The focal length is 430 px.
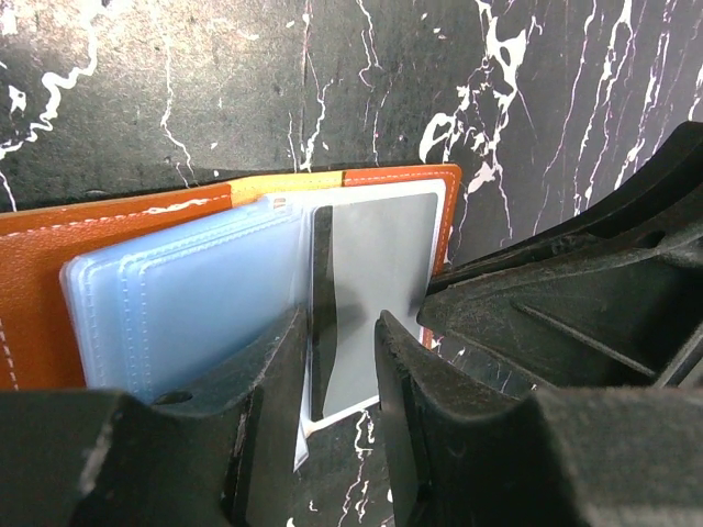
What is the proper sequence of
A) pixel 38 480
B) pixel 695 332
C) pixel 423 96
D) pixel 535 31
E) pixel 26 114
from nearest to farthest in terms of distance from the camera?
pixel 38 480, pixel 26 114, pixel 695 332, pixel 423 96, pixel 535 31

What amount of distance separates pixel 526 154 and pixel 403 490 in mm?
178

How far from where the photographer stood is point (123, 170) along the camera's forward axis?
4.13 inches

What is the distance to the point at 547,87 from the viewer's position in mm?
201

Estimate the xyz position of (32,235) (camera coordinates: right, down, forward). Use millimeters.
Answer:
(-68, -7, 92)

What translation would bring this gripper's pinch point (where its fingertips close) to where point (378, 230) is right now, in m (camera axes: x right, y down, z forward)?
(0.014, -0.032, 0.007)

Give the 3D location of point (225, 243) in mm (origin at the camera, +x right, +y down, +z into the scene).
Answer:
(-32, -6, 116)

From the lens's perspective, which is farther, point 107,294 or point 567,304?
point 567,304

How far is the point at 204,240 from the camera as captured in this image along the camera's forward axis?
0.112m

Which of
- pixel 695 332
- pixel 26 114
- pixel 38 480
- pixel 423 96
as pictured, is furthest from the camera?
pixel 423 96

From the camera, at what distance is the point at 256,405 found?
74mm

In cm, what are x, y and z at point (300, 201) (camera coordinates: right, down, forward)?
(-1.3, -2.0, 13.3)

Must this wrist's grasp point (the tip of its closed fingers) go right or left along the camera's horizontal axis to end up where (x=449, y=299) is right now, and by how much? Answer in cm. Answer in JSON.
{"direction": "right", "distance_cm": 4.1}

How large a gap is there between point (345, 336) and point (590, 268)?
3.44 inches

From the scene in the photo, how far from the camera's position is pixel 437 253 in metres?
0.182

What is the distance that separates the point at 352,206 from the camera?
0.145m

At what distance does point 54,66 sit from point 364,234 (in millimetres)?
98

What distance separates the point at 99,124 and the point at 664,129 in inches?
13.96

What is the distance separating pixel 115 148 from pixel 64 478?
0.091 m

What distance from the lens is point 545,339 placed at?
0.155m

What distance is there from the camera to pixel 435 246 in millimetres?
178

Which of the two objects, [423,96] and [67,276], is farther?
[423,96]

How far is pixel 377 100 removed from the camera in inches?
5.67

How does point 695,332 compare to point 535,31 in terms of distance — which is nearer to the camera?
point 695,332

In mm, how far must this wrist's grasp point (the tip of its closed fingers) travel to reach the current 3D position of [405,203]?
50

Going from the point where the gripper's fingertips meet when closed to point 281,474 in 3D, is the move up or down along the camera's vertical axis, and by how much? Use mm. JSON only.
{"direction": "down", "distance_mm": 29}

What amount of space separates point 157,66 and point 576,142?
21.7cm
